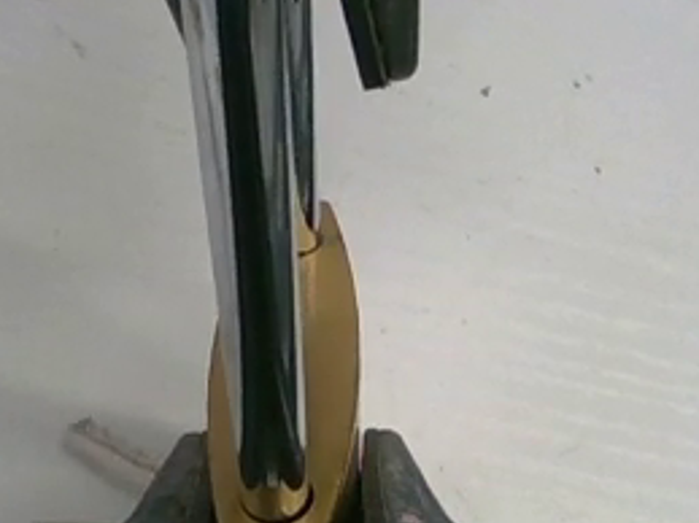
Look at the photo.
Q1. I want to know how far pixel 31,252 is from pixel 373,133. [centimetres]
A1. About 7.2 centimetres.

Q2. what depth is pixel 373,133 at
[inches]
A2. About 8.5 inches.

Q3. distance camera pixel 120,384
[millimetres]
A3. About 181 millimetres.

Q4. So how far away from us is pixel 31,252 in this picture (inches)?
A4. About 7.7 inches.

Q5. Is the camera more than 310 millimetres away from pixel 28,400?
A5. No.

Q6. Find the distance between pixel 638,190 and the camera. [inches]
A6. About 8.5 inches.

